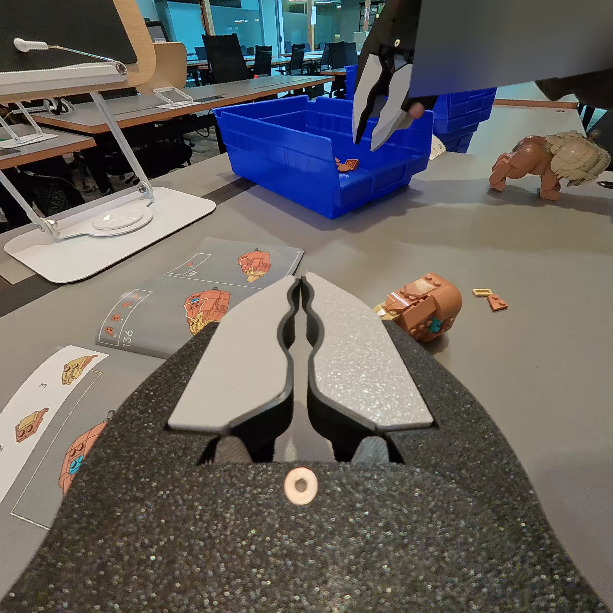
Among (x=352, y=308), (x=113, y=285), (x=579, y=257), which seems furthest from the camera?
(x=579, y=257)

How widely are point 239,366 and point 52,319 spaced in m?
0.273

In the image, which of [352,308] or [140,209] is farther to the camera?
[140,209]

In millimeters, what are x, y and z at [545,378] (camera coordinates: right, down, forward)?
(170, 51, 201)

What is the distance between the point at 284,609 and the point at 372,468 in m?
0.024

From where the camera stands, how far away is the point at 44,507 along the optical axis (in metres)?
0.139

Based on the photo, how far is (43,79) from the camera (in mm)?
280

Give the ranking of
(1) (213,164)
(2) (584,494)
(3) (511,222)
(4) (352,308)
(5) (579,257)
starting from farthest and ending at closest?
(1) (213,164)
(3) (511,222)
(5) (579,257)
(2) (584,494)
(4) (352,308)

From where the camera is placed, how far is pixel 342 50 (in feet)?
13.129

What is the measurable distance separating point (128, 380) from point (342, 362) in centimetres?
15.4

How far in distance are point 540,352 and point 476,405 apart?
20.3 centimetres

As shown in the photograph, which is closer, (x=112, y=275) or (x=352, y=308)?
(x=352, y=308)

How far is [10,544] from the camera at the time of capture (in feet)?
0.436

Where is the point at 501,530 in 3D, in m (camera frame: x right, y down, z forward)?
(0.031, 0.036, 0.046)

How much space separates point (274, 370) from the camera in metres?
0.078

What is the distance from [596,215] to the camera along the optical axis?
14.70 inches

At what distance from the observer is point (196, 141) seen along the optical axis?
3910 millimetres

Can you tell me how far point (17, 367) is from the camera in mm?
213

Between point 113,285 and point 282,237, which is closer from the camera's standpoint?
point 113,285

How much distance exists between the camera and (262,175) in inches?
17.33

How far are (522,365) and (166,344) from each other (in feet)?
0.869

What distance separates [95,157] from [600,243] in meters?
2.092

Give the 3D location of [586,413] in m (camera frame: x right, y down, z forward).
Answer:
(0.180, 0.068, 0.183)
